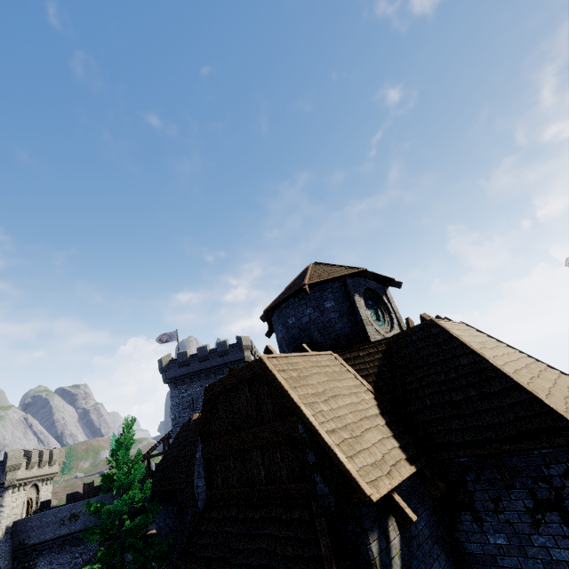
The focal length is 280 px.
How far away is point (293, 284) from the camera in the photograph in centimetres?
1273

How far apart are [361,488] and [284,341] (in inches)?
274

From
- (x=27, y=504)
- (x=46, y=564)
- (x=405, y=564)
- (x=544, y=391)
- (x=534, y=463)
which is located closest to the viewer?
(x=405, y=564)

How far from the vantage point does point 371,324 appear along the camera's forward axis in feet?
35.1

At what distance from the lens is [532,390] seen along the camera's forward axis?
18.9 ft

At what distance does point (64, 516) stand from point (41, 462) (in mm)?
8286

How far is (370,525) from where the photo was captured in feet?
16.3

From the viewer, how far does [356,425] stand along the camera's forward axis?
257 inches

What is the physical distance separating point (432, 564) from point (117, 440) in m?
15.4

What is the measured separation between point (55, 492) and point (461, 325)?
112 metres

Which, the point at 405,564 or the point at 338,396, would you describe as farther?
the point at 338,396

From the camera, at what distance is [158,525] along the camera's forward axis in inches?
662

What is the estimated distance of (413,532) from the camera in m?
5.85

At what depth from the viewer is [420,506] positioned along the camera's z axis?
6.36 m

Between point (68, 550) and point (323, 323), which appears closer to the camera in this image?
point (323, 323)

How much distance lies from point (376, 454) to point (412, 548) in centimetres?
180

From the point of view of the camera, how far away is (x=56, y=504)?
3541cm

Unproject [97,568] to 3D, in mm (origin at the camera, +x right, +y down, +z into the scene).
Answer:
(-8007, 12153, 12172)

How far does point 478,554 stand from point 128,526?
14.6m

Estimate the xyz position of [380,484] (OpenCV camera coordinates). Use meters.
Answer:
(1.76, 3.69, 5.25)

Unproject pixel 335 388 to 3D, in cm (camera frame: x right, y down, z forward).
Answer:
(137, 278, 762)

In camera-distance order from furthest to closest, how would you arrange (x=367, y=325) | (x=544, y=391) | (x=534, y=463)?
(x=367, y=325), (x=544, y=391), (x=534, y=463)

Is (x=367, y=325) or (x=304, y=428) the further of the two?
(x=367, y=325)
